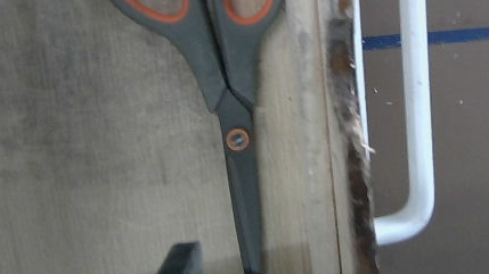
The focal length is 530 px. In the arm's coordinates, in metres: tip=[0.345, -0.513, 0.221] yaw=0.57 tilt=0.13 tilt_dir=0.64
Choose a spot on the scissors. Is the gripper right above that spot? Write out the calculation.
Scissors: pixel (218, 40)
Spot straight below the gripper: (337, 202)
Error right in the picture ≈ -0.046 m
Error up in the picture ≈ 0.062 m
Picture right, in the arm's axes = (cos(yaw), sin(yaw)) = (cos(0.57), sin(0.57)) = (0.842, 0.540)
Picture up, in the arm's axes = (-sin(yaw), cos(yaw)) = (-0.540, 0.842)
Move = error right × picture right + error up × picture up = -0.046 × (0.842, 0.540) + 0.062 × (-0.540, 0.842) = (-0.072, 0.027) m
Goal = tip + move = (0.345, -0.513) + (-0.072, 0.027) = (0.273, -0.486) m
Length of the move = √((-0.072)² + 0.027²) = 0.077 m
Lined up (within 0.02 m)? 0.077 ≥ 0.02, so no
